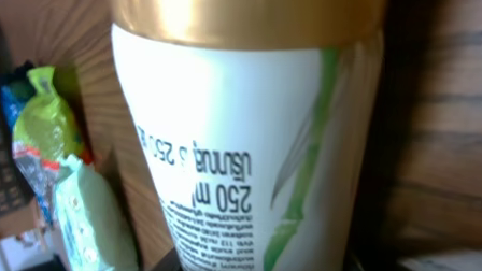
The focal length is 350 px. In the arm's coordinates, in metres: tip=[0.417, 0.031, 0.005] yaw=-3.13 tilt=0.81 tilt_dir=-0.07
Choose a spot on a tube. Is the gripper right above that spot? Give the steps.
Tube: pixel (246, 11)
Where the gripper would land: (270, 255)
Offset right in the picture ≈ 0.016 m (measured in the arm's xy plane; from this camera angle, the point appears left of the landing spot)
Offset up in the picture ≈ 0.064 m
Picture right, in the arm's axes = (cos(yaw), sin(yaw)) = (cos(-3.13), sin(-3.13)) = (-1.000, -0.012)
Picture up, in the arm's axes = (-sin(yaw), cos(yaw)) = (0.012, -1.000)
Move = offset right × picture right + offset up × picture up = 0.016 × (-1.000, -0.012) + 0.064 × (0.012, -1.000) = (-0.015, -0.064) m
New position = tip + move = (0.417, 0.031) + (-0.015, -0.064) = (0.402, -0.033) m
Length of the move = √((-0.015)² + (-0.064)²) = 0.066 m
Lined up (within 0.02 m)? 0.066 ≥ 0.02, so no
